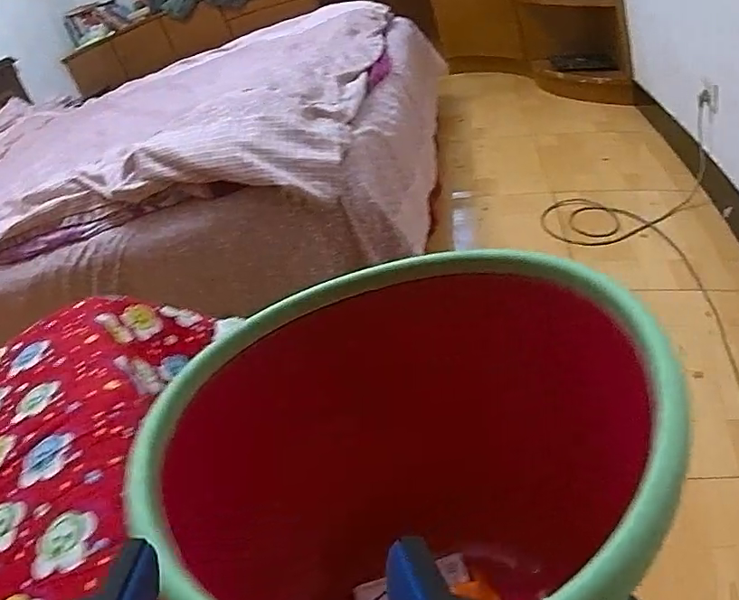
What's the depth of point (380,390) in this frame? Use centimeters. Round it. 36 cm.
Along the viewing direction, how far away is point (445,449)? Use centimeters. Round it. 38 cm.
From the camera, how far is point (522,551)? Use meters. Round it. 0.38 m.
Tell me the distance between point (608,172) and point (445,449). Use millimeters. 1529 mm.
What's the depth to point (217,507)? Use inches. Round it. 11 in.
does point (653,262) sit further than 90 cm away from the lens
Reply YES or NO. YES.
